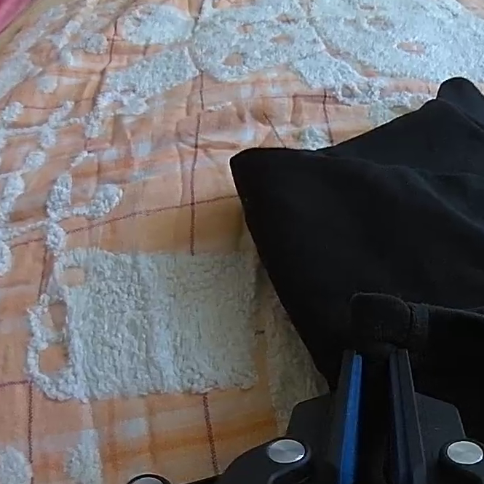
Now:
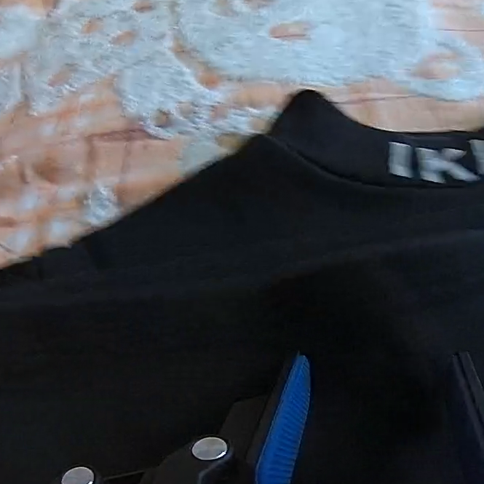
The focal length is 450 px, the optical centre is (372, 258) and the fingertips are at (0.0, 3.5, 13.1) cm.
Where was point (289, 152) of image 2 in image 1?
[460, 112]
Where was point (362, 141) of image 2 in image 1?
out of view
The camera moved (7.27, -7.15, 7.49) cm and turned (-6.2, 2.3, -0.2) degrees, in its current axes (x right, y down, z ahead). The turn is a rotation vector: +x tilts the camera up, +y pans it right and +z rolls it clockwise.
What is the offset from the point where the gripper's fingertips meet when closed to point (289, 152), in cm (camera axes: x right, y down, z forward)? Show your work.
In image 1: (460, 112)
Lens distortion: small
Corrected for the turn = (460, 112) rotated by (6.2, -2.3, 0.2) degrees = (445, 58)
Parallax in x = 445 - 289 = 156 px
Pixels from centre = 445 - 372 = 73 px
Depth = (focal length · move right - pixels from centre · move ahead) / parallax = (450 · 7.27 - 73 · 7.49) / 156 = (3271.5 - 546.77) / 156 = 2724.73 / 156 = 17.5 cm
Right of the camera = (x - centre x) · depth / focal length = (289 - 372) · 17.5 / 450 = -3.2 cm
Down from the camera = (y - centre y) · depth / focal length = (152 - 258) · 17.5 / 450 = -4.1 cm
Offset = (right, down, depth) - fingertips = (-3.2, -4.1, 17.5) - (0.0, 3.5, 13.1) = (-3.2, -7.6, 4.4) cm
Would closing now pinch that exact spot? no
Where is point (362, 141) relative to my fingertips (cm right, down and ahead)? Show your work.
In image 1: out of view, so can't triangulate
Estimated depth ≈ 18.2 cm
Right of the camera = (x - centre x) · depth / focal length = (362 - 372) · 18.2 / 450 = -0.4 cm
Down from the camera = (y - centre y) · depth / focal length = (141 - 258) · 18.2 / 450 = -4.7 cm
Offset = (right, down, depth) - fingertips = (-0.4, -4.7, 18.2) - (0.0, 3.5, 13.1) = (-0.4, -8.2, 5.1) cm
Would closing now pinch that exact spot? no
